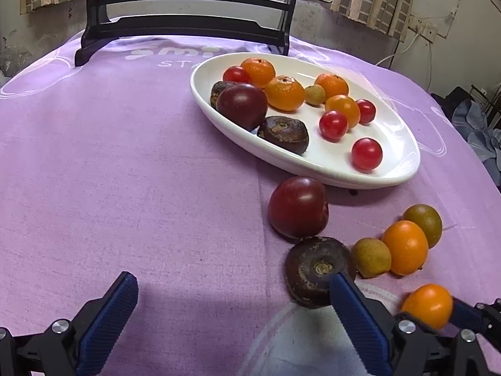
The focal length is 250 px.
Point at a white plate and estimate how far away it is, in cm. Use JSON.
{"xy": [399, 155], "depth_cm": 22.3}
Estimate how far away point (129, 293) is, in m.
0.104
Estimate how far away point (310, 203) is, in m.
0.138
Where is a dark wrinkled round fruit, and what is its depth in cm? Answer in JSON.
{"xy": [314, 259], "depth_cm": 13.1}
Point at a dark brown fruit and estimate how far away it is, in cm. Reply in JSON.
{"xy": [242, 103], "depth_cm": 17.7}
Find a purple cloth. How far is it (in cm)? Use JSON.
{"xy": [94, 171], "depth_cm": 16.8}
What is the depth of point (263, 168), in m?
0.193
